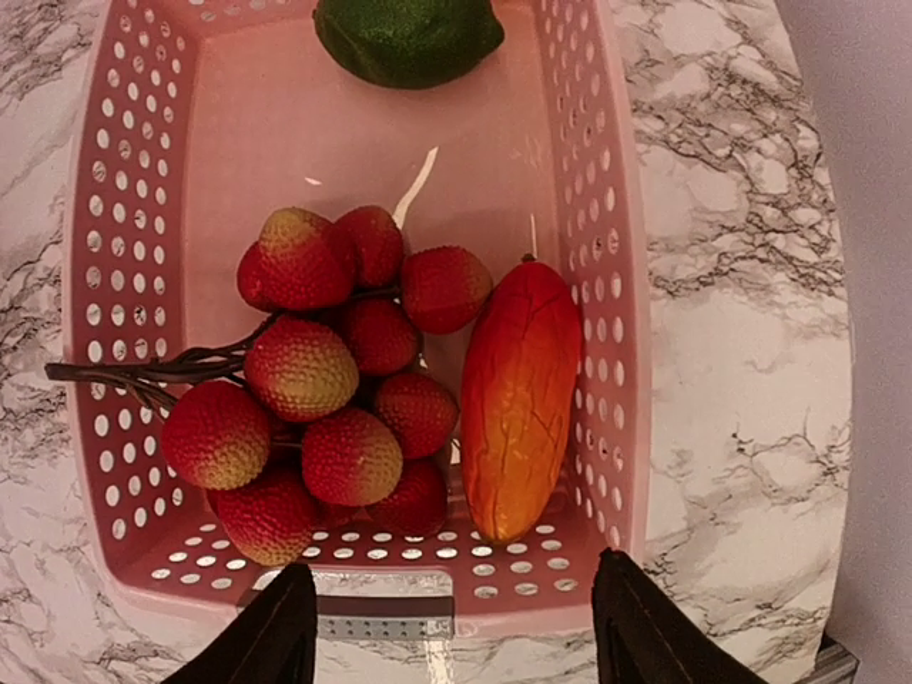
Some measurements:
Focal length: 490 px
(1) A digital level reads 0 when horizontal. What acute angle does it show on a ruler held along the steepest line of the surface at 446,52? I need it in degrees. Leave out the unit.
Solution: 63
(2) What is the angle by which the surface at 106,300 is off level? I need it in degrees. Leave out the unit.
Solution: 87
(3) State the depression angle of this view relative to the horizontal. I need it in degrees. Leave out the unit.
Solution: 88
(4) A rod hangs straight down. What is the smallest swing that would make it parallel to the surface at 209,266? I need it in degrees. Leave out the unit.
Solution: 90
